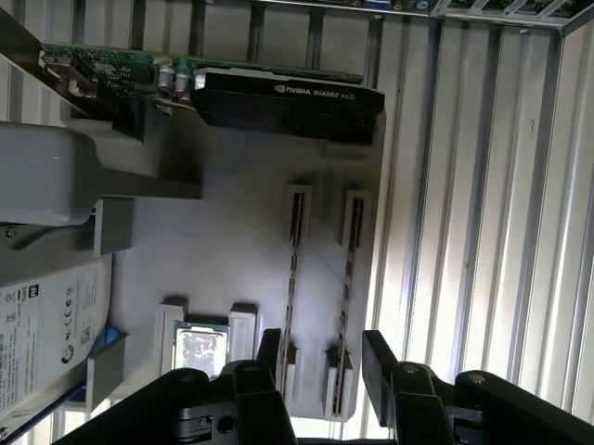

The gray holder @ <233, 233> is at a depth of 241 mm.
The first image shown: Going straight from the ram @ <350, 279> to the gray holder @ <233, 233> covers 82 mm.
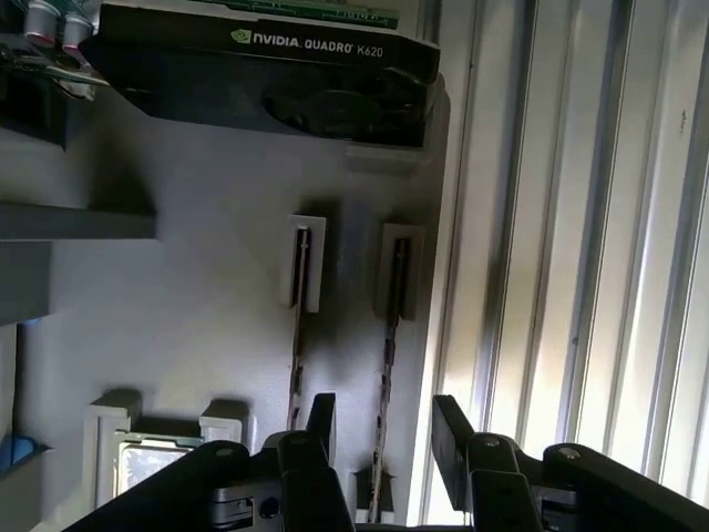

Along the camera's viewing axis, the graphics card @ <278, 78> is 115 mm out.
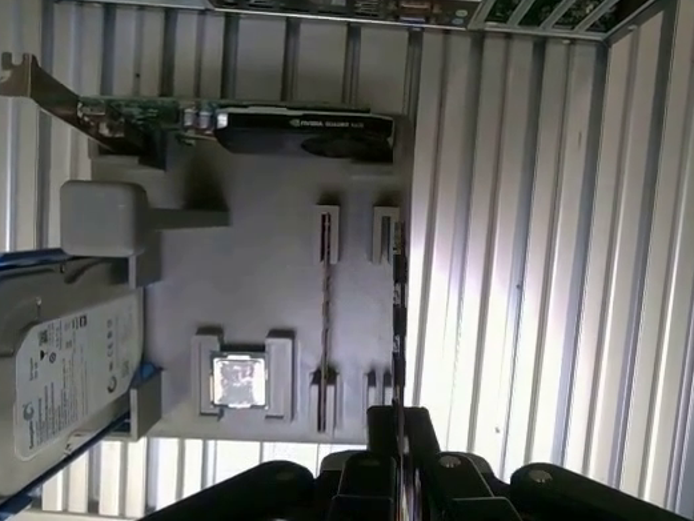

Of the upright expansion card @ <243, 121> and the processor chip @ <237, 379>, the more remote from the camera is the processor chip.
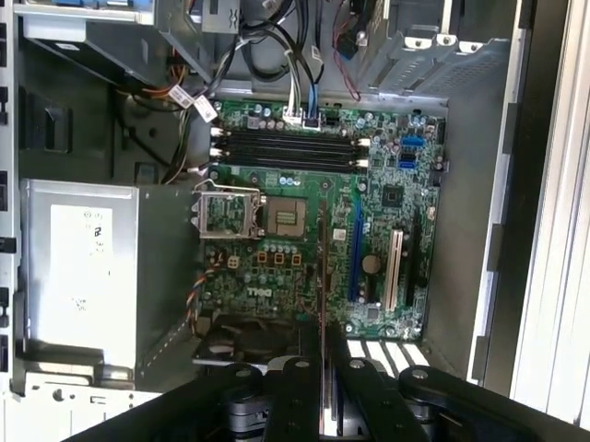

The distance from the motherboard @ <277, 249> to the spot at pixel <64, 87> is 239 mm.
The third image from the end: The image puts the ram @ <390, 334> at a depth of 178 mm.
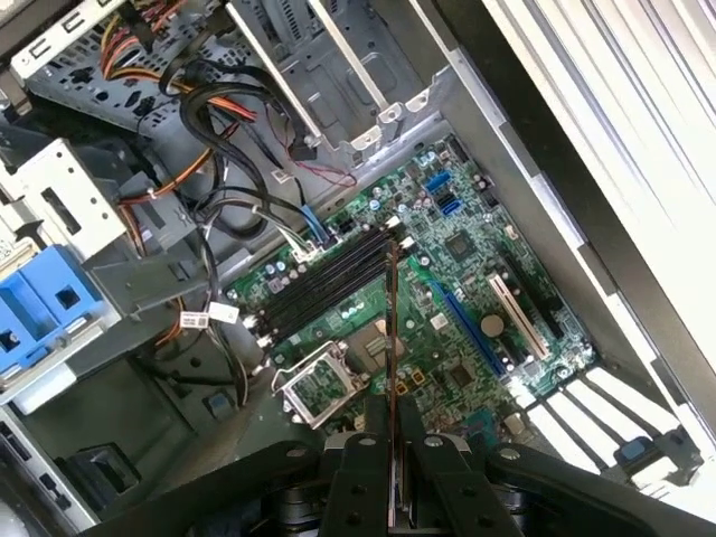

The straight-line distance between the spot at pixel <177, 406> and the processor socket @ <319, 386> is 138 mm.
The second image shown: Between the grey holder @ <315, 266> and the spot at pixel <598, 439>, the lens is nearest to the grey holder @ <315, 266>.
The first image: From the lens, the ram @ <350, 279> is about 241 mm away.
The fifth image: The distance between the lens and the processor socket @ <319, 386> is 403 mm.
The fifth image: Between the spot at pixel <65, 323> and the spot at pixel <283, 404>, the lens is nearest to the spot at pixel <65, 323>.
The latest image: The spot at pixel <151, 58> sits 295 mm from the camera.
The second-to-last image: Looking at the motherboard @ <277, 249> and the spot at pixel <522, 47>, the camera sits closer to the spot at pixel <522, 47>.
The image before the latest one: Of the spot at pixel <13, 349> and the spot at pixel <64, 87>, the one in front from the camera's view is the spot at pixel <13, 349>.
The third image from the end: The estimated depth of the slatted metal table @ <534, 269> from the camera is 340 mm.
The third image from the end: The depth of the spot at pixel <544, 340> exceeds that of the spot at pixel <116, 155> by 45 mm.
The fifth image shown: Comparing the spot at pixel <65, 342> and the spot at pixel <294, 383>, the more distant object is the spot at pixel <294, 383>.
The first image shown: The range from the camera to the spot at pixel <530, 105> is 241 mm.
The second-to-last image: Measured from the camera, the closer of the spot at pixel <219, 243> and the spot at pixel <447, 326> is the spot at pixel <447, 326>.
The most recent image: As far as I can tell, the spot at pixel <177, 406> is 416 mm from the camera.
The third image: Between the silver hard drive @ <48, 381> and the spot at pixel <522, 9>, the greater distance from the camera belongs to the spot at pixel <522, 9>.
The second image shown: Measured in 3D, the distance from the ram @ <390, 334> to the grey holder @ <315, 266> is 42 mm.
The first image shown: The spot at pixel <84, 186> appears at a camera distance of 115 mm.
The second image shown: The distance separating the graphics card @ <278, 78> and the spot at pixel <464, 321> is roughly 124 mm.
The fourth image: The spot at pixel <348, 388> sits 102 mm from the camera.
